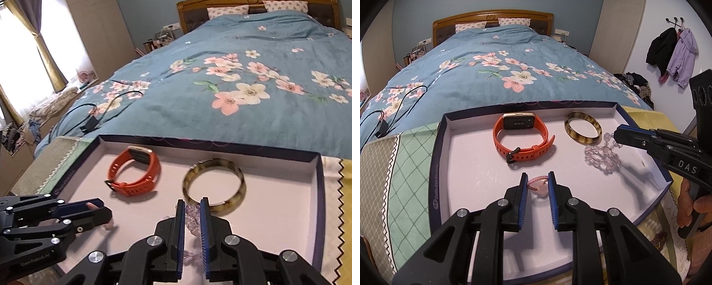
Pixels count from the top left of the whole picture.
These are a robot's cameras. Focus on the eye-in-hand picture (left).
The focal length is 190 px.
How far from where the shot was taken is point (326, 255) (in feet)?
0.295

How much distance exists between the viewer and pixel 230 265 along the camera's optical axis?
0.059 m

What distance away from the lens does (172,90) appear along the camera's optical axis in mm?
510

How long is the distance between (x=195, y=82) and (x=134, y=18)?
8.347 feet

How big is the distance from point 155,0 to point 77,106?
6.648 feet

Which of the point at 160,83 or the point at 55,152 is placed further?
the point at 160,83

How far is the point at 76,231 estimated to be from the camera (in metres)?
0.136

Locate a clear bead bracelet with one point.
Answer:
[192,219]

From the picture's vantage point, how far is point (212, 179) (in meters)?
0.187

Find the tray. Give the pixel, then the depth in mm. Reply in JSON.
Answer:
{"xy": [319, 207], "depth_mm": 106}

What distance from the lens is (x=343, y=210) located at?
0.357ft

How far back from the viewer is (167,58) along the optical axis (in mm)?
977

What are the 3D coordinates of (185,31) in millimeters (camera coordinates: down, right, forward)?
(-1371, 94, 2012)

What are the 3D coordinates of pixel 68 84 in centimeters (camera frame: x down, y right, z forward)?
(-80.5, -146.3, 216.9)

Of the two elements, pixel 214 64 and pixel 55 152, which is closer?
pixel 55 152

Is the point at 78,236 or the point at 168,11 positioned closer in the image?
the point at 78,236

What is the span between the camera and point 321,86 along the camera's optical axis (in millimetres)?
435

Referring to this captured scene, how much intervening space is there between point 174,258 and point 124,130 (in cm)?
43.2

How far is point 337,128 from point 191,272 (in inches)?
14.24
